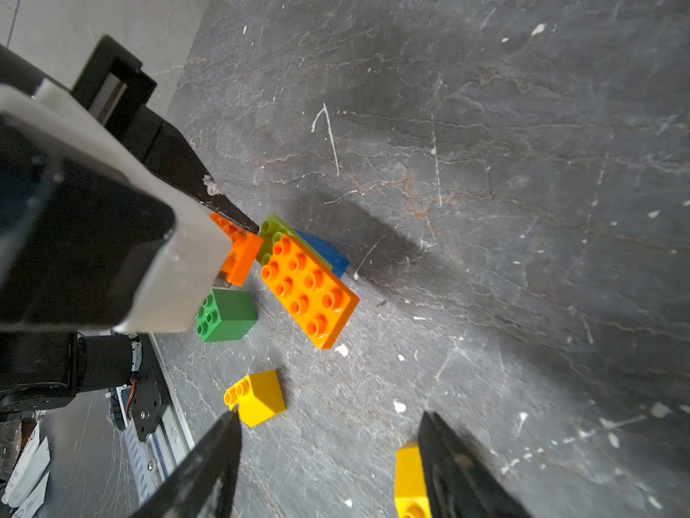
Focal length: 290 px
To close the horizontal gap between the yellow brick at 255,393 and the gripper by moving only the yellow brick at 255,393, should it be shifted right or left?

Right

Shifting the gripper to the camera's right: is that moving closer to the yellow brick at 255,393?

No

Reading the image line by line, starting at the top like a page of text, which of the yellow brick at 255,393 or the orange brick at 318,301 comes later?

The yellow brick

